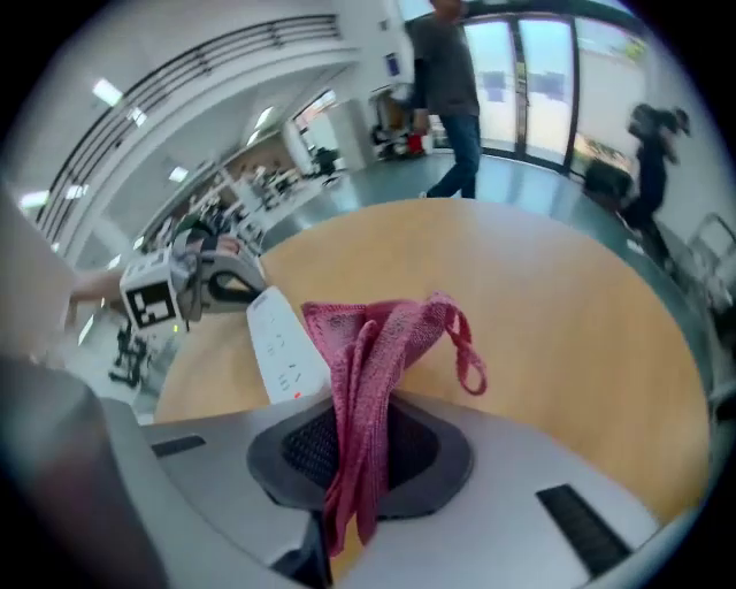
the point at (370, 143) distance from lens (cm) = 334
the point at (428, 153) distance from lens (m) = 2.77
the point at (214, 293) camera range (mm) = 211
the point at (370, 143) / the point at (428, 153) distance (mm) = 1510
